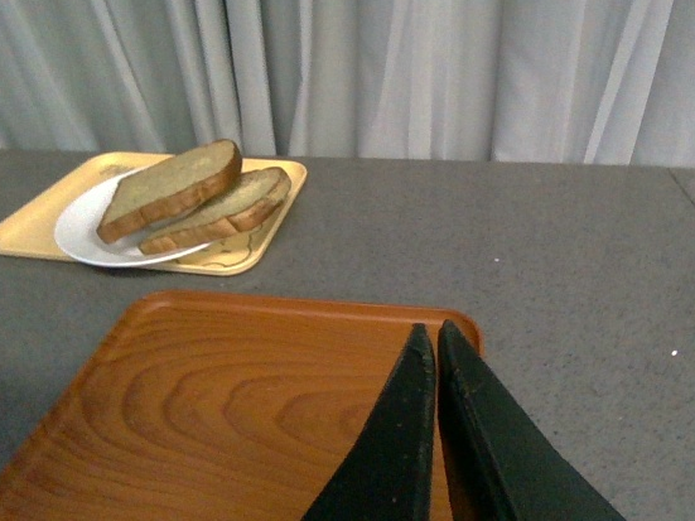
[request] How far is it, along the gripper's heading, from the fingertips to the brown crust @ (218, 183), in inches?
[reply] That'd be 14.2 in.
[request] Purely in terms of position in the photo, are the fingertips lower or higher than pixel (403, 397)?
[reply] The fingertips are higher in the photo.
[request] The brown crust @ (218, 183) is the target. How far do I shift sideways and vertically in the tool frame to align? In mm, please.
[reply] It's 178 mm to the left and 138 mm down in the gripper's frame.
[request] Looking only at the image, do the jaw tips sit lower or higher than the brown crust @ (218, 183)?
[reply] The jaw tips are lower in the image.
